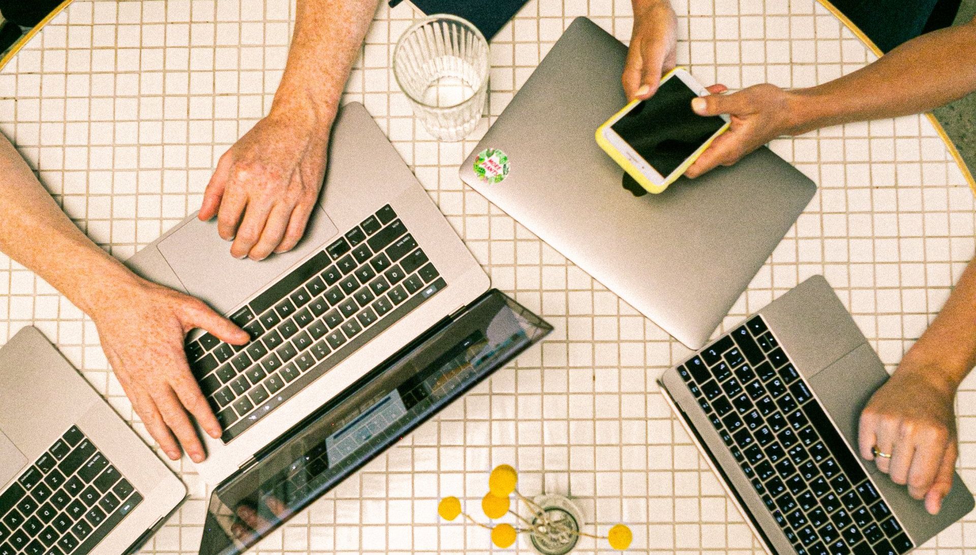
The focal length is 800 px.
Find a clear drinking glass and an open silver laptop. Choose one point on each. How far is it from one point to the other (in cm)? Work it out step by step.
Clear drinking glass: at (443, 74), depth ~ 73.3 cm
Open silver laptop: at (317, 293), depth ~ 70.0 cm
Gap in the image plane ~ 22.7 cm
Depth gap = 73.3 - 70.0 = 3.3 cm
Total distance = sqrt(gap in the image plane**2 + depth gap**2) = sqrt(22.7**2 + 3.3**2) = 22.9 cm
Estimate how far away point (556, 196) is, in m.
0.708
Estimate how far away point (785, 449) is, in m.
0.686
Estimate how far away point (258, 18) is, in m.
0.754
